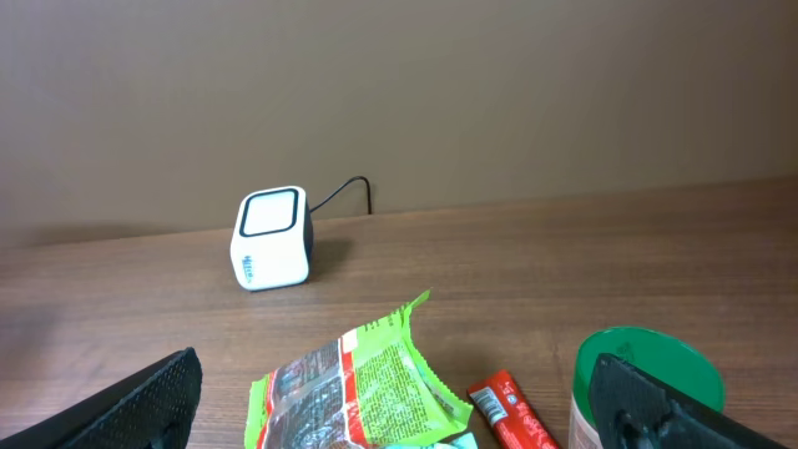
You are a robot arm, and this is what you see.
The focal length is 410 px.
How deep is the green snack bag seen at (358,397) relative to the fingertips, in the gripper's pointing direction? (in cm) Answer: 11.1 centimetres
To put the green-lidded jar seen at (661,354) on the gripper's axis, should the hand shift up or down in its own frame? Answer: Down
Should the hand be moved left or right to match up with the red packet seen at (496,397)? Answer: Right
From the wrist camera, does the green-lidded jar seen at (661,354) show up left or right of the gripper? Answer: Right
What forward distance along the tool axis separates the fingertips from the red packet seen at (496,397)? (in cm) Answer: 14.0 centimetres
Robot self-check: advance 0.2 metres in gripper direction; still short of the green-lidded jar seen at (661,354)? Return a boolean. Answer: False
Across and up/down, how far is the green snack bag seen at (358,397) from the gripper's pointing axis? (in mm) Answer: 23 millimetres left, 131 millimetres down
